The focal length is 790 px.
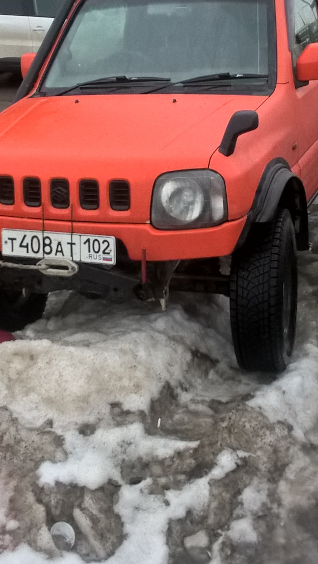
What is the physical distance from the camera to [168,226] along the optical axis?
3.29 metres

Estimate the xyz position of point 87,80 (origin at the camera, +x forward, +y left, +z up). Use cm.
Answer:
(427, 39, 110)

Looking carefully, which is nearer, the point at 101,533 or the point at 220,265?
the point at 101,533

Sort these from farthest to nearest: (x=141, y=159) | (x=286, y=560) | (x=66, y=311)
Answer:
(x=66, y=311), (x=141, y=159), (x=286, y=560)

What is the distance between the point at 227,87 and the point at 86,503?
211 centimetres

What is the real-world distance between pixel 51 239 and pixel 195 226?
64cm

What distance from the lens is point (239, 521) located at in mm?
2943

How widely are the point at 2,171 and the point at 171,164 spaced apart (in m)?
0.78

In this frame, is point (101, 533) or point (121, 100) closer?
point (101, 533)

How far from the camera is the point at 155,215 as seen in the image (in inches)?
129

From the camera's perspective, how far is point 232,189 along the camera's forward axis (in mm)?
3261

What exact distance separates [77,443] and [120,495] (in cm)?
31

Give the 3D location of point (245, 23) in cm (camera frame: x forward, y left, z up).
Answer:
(412, -46, 138)

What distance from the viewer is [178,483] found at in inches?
123

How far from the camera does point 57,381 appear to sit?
11.5 feet

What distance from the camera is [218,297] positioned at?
15.6ft

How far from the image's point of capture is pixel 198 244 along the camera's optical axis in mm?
3287

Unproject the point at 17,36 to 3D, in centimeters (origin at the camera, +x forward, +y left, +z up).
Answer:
(1296, 236, 409)

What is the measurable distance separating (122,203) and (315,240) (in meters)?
2.98

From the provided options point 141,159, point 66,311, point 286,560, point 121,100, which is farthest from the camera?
point 66,311

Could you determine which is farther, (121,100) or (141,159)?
(121,100)

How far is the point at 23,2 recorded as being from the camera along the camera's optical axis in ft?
42.9

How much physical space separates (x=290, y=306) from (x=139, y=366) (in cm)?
85
